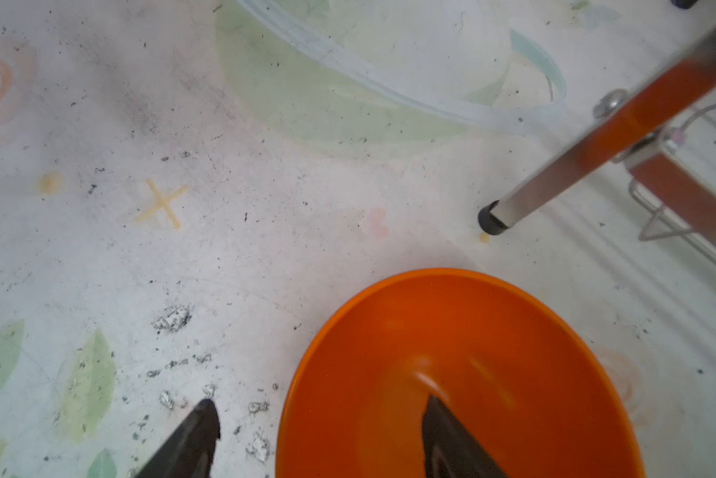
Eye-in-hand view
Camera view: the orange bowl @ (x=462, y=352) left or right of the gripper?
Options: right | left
right
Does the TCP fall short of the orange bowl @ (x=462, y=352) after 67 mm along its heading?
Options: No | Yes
No
